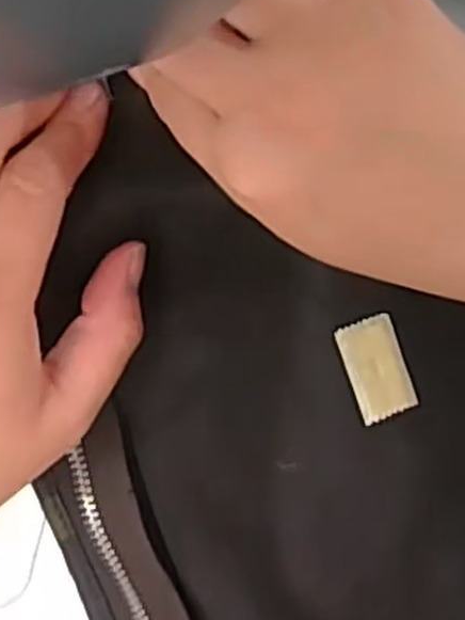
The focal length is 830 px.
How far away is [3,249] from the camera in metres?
0.215

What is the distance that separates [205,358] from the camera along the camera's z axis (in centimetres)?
26.3

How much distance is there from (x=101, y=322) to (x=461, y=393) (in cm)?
11.4

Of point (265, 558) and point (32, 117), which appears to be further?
point (265, 558)

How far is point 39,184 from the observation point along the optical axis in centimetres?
22.2

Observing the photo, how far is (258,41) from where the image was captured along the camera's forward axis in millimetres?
198

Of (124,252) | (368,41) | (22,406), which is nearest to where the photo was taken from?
(368,41)

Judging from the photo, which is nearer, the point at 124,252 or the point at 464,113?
the point at 464,113

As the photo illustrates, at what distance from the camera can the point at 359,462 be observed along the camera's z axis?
0.861ft

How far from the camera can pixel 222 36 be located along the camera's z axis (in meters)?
0.201

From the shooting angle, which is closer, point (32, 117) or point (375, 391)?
point (32, 117)

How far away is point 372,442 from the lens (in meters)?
0.261

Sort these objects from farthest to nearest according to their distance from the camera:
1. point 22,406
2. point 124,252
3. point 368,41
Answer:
1. point 124,252
2. point 22,406
3. point 368,41

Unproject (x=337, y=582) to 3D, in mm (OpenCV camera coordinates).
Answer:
(34, 85, 267)

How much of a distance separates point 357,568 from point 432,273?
0.347ft

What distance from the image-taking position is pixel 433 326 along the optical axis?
258 mm

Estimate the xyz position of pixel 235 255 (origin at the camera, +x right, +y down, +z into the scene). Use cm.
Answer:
(0.1, -1.7, 25.8)

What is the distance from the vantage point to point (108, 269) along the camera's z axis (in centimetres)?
24.5

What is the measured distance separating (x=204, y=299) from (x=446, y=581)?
4.76 inches

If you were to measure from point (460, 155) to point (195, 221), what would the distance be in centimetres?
8.6

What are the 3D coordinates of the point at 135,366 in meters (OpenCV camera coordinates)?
(-0.029, 0.017, 0.261)

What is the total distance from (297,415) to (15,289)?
0.096 metres

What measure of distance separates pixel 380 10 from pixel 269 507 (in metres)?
0.154
